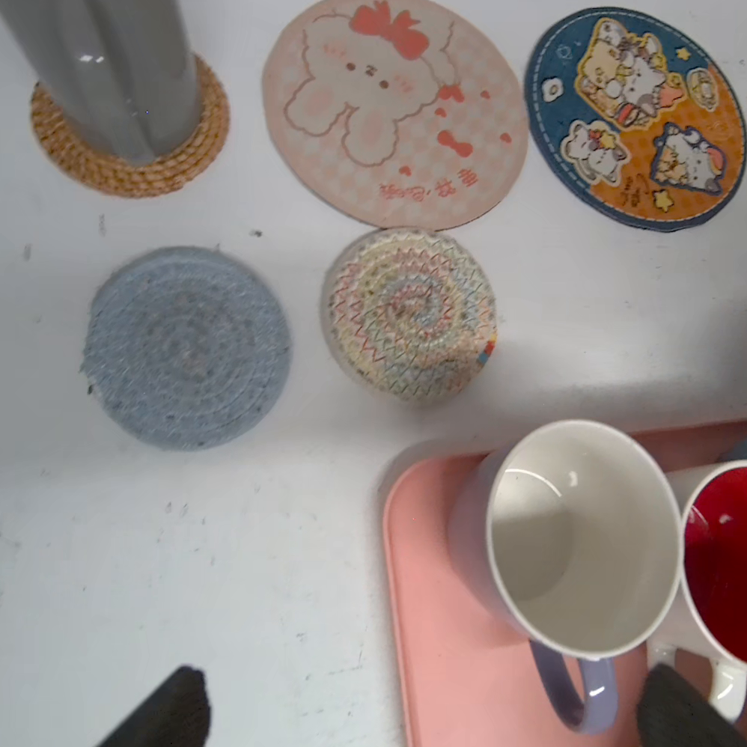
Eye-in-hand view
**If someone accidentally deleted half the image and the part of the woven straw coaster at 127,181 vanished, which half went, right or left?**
left

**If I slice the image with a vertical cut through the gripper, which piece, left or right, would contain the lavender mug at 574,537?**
right

